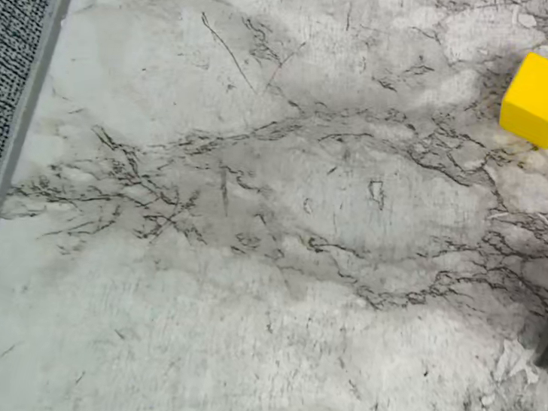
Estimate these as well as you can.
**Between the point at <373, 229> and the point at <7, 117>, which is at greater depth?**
The point at <7, 117>

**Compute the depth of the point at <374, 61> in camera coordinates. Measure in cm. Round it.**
28 cm

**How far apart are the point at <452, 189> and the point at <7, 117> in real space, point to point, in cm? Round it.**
32 cm

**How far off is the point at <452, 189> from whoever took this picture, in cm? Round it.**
25 cm

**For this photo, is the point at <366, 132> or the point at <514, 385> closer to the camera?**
The point at <514, 385>

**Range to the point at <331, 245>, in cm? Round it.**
26 cm

